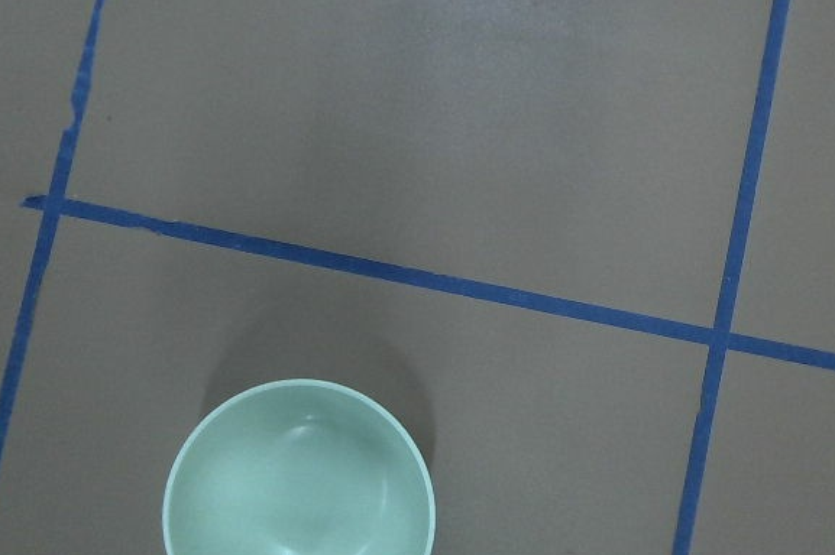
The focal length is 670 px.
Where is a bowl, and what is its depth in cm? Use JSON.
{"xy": [301, 497], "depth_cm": 37.8}
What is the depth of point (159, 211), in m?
0.394
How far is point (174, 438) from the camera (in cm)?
38.7
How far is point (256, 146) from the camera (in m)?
0.396
